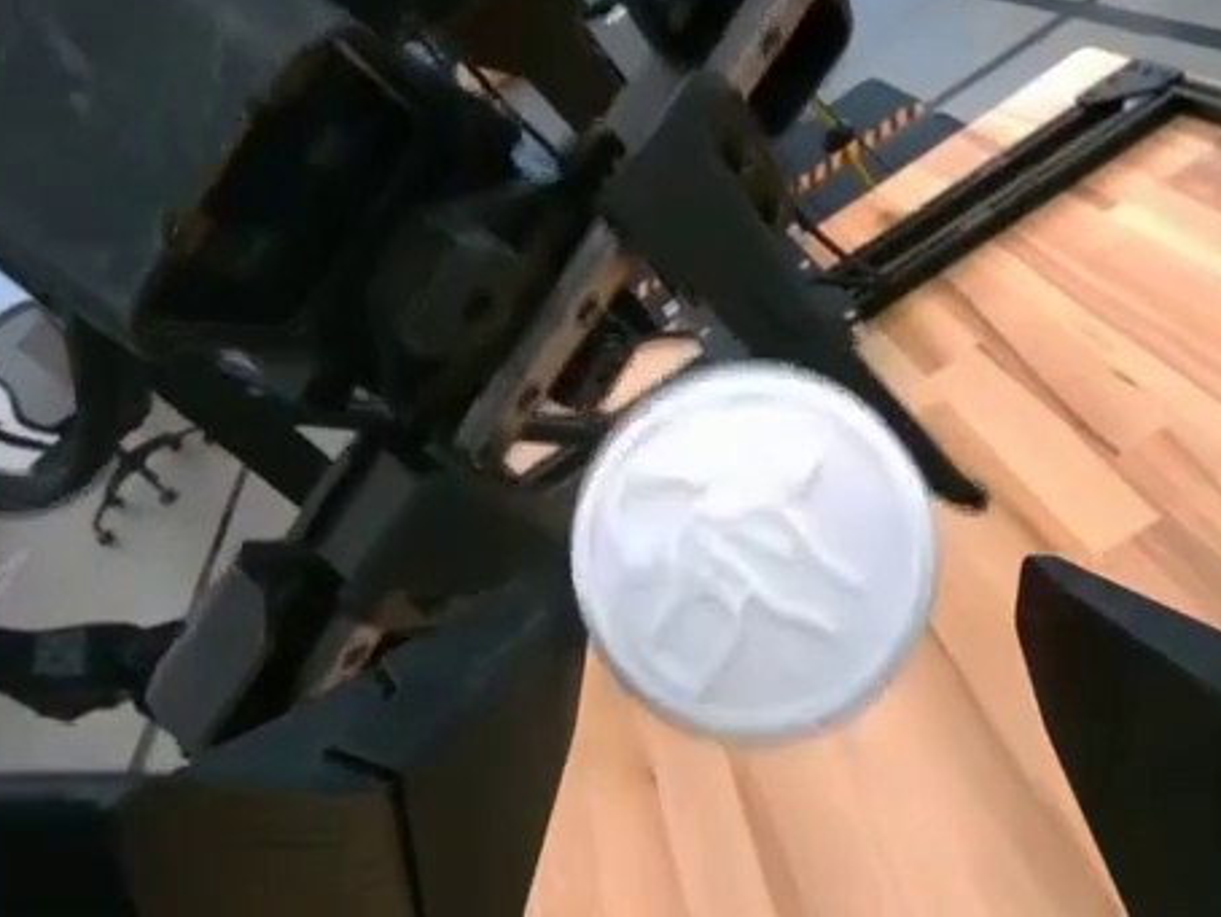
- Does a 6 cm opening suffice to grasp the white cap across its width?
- Yes
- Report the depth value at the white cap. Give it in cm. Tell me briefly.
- The depth of the white cap is 8.4 cm.
